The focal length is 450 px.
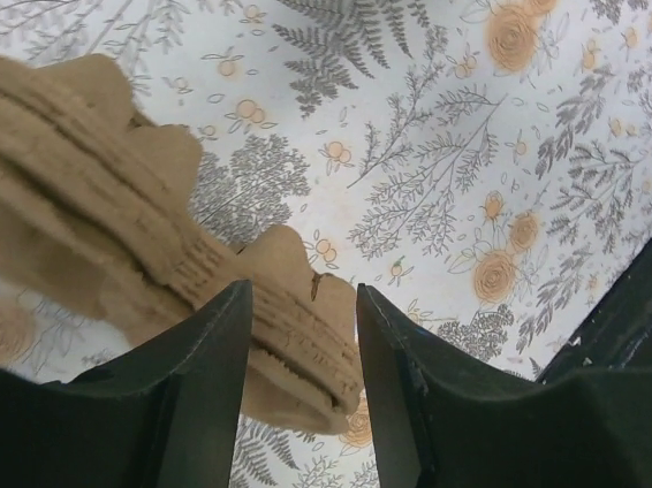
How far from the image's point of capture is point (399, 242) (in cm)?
31.1

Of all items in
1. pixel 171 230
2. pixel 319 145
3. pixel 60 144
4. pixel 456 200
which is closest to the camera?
pixel 60 144

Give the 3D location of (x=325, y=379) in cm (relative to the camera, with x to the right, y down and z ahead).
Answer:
(0.0, 5.6, 18.8)

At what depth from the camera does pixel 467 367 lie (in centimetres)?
8.1

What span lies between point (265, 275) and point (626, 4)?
0.362 metres

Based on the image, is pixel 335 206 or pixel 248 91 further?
pixel 335 206

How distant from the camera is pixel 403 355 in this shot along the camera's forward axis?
87 millimetres

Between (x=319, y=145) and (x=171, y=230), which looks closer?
(x=171, y=230)

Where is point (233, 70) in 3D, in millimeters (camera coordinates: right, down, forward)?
(-52, -96, 247)

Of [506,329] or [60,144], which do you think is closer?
[60,144]

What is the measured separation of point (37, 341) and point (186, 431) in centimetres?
20.8

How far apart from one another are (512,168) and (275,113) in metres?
0.185

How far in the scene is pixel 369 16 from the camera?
0.893 ft

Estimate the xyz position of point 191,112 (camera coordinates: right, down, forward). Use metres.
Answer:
(-0.073, -0.072, 0.243)

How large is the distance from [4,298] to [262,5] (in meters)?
0.208

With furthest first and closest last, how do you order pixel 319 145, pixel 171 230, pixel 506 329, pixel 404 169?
pixel 506 329 > pixel 404 169 > pixel 319 145 > pixel 171 230

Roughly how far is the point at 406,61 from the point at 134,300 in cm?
22.0

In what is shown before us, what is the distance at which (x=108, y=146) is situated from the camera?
0.485ft

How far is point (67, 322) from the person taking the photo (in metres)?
0.238

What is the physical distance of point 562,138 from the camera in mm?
352

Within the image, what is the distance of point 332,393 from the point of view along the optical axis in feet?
0.628

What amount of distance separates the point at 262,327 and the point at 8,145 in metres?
0.104

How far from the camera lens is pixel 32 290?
225mm
